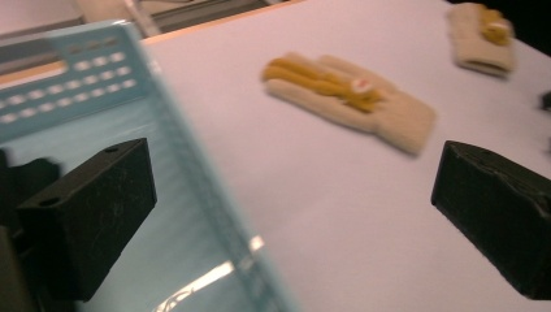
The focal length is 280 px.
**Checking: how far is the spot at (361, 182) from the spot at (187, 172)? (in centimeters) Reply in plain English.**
In the real scene, the spot at (361, 182) and the spot at (187, 172) are separated by 16.4 cm, point to point.

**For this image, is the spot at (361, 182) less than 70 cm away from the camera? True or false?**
True.

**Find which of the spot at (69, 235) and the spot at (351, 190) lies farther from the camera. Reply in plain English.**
Out of the spot at (69, 235) and the spot at (351, 190), the one further from the camera is the spot at (351, 190).

